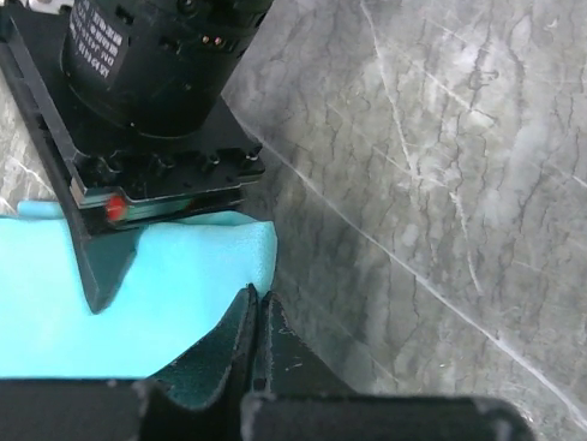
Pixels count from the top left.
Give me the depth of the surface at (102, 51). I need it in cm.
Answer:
About 14.7 centimetres.
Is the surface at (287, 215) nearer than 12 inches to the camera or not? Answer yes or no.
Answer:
Yes.
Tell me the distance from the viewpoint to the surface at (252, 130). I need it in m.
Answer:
About 0.242 metres.
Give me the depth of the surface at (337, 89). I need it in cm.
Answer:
About 23.5 centimetres.
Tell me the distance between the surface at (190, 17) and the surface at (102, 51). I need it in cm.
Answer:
About 3.2 centimetres.
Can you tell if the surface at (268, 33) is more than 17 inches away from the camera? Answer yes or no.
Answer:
No.
